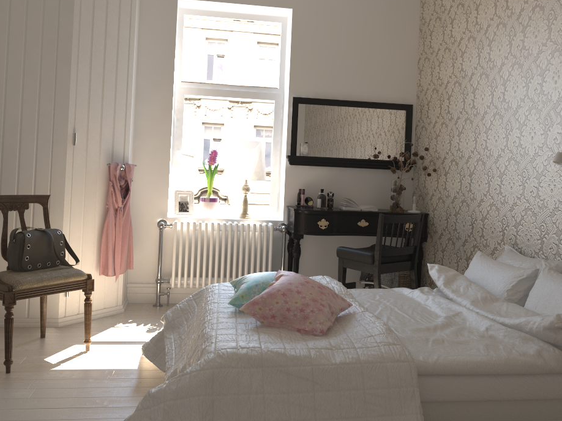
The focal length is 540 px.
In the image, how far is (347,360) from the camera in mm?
1840

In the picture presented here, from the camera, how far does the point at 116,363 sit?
10.2 feet

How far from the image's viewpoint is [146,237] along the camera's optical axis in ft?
14.4

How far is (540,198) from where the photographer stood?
9.70 feet

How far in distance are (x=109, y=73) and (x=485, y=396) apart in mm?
3155

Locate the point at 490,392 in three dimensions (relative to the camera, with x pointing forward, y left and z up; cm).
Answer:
(195, -73, -63)

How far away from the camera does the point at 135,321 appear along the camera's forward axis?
3.90 metres

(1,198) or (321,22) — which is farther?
(321,22)

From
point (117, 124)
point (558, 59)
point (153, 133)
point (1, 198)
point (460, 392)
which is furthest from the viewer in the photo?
point (153, 133)

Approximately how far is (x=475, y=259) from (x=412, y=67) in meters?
2.15

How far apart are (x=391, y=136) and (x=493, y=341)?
108 inches

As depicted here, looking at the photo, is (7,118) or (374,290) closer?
(374,290)

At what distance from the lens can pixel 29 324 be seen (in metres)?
3.66

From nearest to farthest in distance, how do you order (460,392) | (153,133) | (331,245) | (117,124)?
(460,392), (117,124), (153,133), (331,245)

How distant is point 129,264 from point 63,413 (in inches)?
68.1

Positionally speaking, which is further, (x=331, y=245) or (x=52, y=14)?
(x=331, y=245)

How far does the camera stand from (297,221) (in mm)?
4204

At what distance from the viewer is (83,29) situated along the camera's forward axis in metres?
3.62

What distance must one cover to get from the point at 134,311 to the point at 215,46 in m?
2.31

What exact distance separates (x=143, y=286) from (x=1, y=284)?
5.10 ft

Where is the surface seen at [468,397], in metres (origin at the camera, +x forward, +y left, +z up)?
(1.94, -0.65, -0.65)

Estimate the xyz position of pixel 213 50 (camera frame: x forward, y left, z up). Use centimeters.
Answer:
(462, 59, 140)

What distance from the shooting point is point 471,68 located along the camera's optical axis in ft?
12.1
